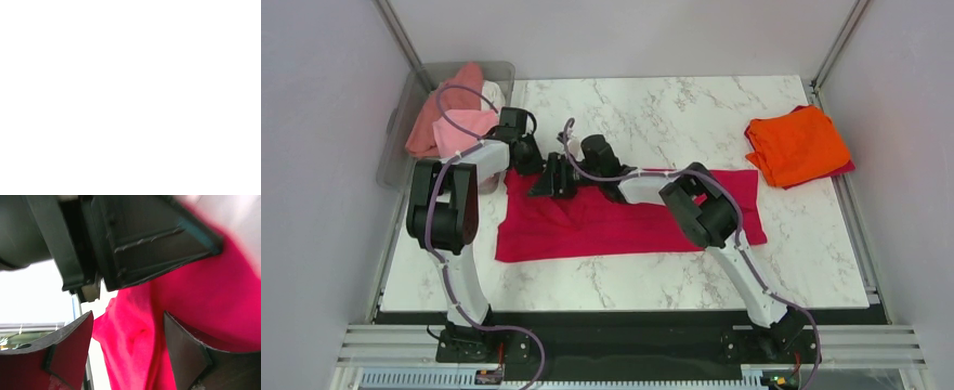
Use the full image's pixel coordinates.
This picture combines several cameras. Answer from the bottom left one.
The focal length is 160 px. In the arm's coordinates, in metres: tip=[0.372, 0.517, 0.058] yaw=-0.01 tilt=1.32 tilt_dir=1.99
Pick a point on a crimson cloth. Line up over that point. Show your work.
Crimson cloth: pixel (134, 337)
Going straight down, the gripper lands at: (145, 315)
Gap right in the picture ≈ -0.030 m
Gap up in the picture ≈ -0.022 m
Picture right, in the arm's axes = (cos(yaw), sin(yaw)) = (cos(-0.01), sin(-0.01)) = (1.000, -0.010)
Picture up, in the arm's axes = (-sin(yaw), cos(yaw)) = (0.010, 1.000)
Move = gap right × picture right + gap up × picture up = -0.030 × (1.000, -0.010) + (-0.022) × (0.010, 1.000) = (-0.030, -0.022) m
Target = tip + move = (0.372, 0.517) + (-0.030, -0.022) = (0.342, 0.495) m
Distance to move = √((-0.030)² + (-0.022)²) = 0.037 m
Lined up before moving (within 0.02 m)? 0.037 ≥ 0.02, so no
